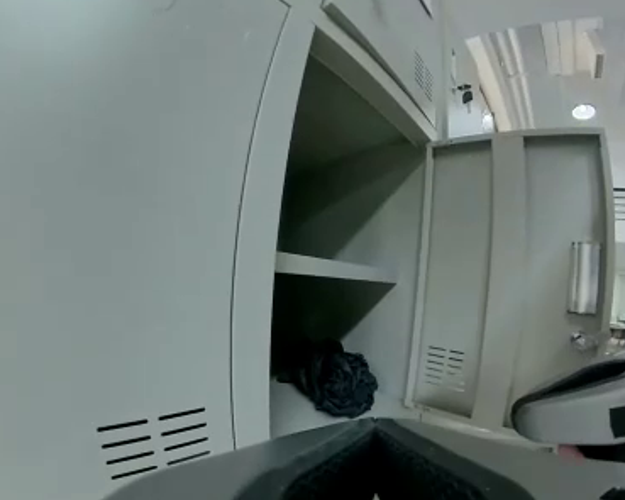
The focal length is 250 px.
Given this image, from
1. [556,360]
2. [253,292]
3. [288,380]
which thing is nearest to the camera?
[253,292]

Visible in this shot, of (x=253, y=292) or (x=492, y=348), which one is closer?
(x=253, y=292)

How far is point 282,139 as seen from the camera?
7.63 inches

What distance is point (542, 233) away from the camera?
247 mm

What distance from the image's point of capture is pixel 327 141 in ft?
1.578

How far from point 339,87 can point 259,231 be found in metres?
0.251

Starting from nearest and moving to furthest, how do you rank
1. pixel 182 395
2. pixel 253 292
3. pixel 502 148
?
pixel 182 395
pixel 253 292
pixel 502 148

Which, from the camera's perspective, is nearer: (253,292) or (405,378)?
(253,292)

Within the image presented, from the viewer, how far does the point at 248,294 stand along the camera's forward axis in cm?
17.2

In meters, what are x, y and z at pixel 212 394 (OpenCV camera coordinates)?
(-0.068, 0.089, 0.148)

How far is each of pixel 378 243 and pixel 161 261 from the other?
0.361 meters

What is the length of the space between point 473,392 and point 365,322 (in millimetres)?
218

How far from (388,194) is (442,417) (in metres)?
0.378

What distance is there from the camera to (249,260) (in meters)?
0.174

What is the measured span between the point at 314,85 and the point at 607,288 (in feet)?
1.460

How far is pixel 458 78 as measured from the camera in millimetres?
468

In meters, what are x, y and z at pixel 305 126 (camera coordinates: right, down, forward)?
(-0.017, -0.213, 0.439)

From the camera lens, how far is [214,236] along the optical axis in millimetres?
159

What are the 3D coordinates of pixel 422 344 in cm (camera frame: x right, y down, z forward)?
(16.5, 14.2, 34.3)

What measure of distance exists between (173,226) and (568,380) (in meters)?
0.274

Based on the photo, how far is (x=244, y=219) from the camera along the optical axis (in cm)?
17.3

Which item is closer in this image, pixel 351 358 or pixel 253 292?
pixel 253 292

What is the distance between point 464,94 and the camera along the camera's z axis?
42.1 cm
